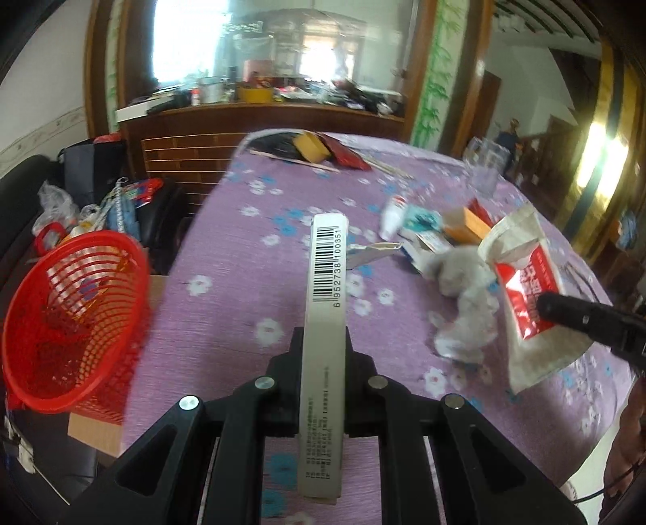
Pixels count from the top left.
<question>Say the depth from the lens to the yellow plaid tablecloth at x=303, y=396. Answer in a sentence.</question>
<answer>I can't tell, because I don't see any yellow plaid tablecloth.</answer>
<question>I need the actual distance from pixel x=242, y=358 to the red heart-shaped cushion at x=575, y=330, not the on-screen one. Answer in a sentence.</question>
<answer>I can't tell, because I don't see any red heart-shaped cushion.</answer>
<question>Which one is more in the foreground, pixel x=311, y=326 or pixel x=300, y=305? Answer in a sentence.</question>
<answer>From the camera's viewpoint, the closer of pixel x=311, y=326 and pixel x=300, y=305 is pixel x=311, y=326.</answer>
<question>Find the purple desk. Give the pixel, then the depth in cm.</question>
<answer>x=242, y=315, 20.2 cm</answer>
